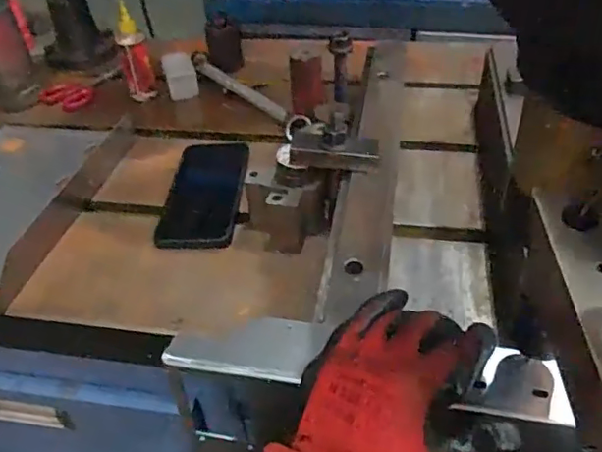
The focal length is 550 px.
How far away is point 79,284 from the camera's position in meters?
0.519

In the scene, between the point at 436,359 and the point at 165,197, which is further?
the point at 165,197

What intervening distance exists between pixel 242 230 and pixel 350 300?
0.661 ft

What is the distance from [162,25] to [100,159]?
0.547 metres

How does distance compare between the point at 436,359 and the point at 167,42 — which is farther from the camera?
the point at 167,42

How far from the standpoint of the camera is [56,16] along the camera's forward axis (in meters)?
0.859

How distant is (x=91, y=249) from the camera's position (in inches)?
21.83

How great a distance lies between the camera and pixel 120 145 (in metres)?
0.654

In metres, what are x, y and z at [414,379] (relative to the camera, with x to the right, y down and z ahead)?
(0.059, 0.079, 0.288)

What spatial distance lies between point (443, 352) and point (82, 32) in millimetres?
846

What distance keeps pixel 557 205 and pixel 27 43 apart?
34.05 inches

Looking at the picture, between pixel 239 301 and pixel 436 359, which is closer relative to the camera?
pixel 436 359

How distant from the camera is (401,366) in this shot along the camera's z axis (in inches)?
11.66

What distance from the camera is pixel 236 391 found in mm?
555

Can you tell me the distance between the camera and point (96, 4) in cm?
91.7

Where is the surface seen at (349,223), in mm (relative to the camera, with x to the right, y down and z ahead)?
(39, -2, 447)

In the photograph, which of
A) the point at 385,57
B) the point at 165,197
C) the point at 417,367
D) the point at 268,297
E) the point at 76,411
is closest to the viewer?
the point at 417,367

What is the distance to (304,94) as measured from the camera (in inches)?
26.75

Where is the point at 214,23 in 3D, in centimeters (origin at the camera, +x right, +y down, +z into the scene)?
(-13.0, -30.6, 81.0)

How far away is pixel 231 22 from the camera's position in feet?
2.660

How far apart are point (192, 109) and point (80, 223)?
0.928 feet

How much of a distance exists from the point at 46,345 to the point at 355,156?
0.322 metres

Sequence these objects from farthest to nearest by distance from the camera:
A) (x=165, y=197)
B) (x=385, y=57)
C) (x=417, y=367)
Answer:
(x=385, y=57), (x=165, y=197), (x=417, y=367)
